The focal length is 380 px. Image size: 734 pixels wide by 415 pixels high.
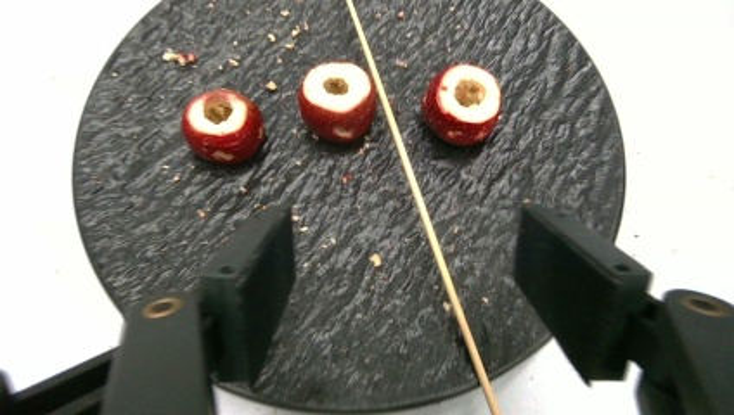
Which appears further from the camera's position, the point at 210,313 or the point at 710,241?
the point at 710,241

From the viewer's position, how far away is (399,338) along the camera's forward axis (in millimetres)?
121

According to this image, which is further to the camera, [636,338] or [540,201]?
[540,201]

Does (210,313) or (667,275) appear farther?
(667,275)

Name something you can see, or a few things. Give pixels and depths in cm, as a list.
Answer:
- skewer (416, 199): 13.9 cm
- plate (172, 215): 13.7 cm
- fruits (336, 99): 14.1 cm

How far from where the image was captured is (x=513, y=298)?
126mm

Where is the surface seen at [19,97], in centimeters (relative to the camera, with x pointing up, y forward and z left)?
(5.1, 17.3, 16.1)

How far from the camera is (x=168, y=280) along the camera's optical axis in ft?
0.41

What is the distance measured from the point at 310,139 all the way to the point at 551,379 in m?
0.13

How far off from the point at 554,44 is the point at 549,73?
15 millimetres

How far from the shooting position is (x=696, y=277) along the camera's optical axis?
0.486ft

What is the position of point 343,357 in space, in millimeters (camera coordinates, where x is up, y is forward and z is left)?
(-47, 118, 7)

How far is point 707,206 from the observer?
0.16 m

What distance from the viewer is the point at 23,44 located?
7.26 inches

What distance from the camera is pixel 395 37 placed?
17.7 centimetres

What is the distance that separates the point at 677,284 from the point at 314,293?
142 millimetres

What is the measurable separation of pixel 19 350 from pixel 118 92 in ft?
0.33

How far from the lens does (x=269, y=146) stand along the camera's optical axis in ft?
0.51
